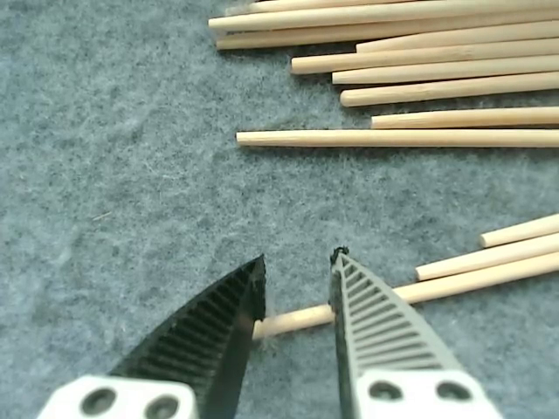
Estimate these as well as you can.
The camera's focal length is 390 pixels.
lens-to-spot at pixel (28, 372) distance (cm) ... 13.7
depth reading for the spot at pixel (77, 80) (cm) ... 14.5
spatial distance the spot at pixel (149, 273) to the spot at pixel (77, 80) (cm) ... 7.6
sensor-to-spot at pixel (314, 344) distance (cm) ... 13.0
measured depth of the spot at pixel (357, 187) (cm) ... 13.4
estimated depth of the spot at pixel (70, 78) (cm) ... 14.6
